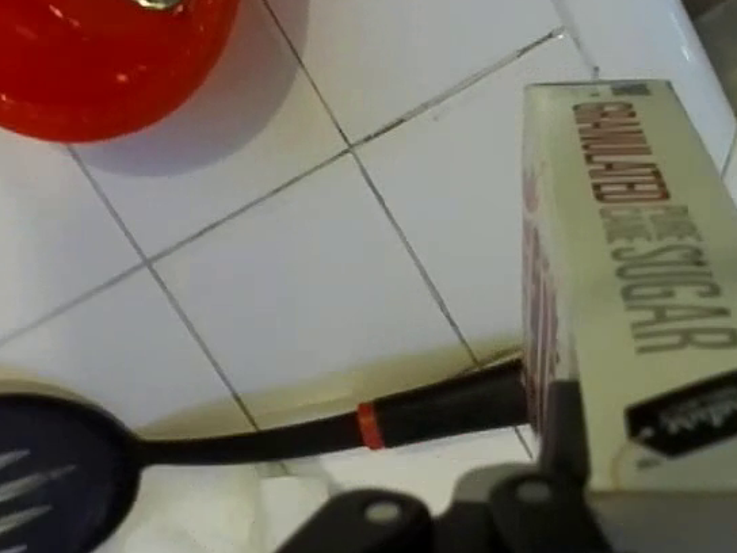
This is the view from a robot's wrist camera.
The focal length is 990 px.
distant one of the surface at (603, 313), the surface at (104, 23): surface at (104, 23)
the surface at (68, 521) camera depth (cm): 51.7
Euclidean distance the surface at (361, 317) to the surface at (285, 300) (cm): 3.7
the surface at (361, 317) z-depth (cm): 46.0
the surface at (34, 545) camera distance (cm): 52.0
